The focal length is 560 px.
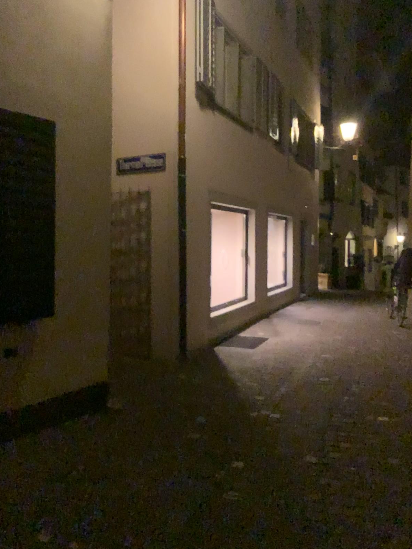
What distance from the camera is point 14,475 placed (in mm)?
3561

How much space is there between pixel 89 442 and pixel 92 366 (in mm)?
925

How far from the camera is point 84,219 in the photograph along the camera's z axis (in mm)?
4771

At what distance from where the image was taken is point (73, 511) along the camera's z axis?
318cm

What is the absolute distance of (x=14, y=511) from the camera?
3157 mm

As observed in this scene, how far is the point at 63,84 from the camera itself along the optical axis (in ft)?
14.6

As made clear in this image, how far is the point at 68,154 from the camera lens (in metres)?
4.57

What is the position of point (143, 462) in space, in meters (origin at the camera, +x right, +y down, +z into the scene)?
(-0.43, 1.28, 3.86)

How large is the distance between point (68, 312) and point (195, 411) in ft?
4.56

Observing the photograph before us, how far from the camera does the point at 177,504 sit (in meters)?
3.34

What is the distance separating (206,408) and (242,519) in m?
1.84

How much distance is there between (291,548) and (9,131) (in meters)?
3.16

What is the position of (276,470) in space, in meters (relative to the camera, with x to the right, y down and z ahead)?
(0.46, 1.30, 3.76)

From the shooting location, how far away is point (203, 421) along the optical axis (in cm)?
468

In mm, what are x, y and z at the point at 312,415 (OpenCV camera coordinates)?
(915, 1220, 4873)

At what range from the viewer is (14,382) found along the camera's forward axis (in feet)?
13.8
